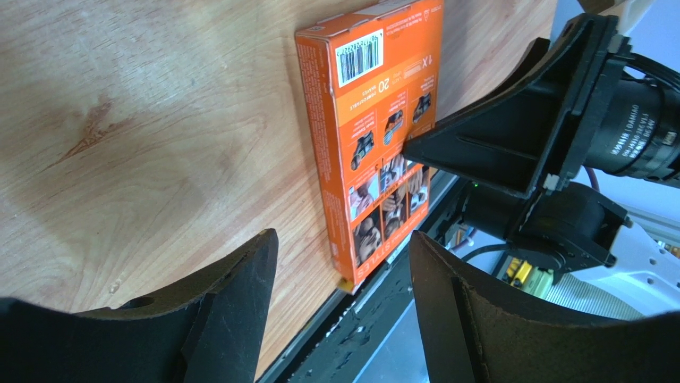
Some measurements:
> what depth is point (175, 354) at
60 mm
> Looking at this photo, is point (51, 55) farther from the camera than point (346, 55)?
no
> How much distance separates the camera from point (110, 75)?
113 mm
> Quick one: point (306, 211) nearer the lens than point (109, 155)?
no
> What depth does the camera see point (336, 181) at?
204 mm
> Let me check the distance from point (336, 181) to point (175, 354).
150 mm
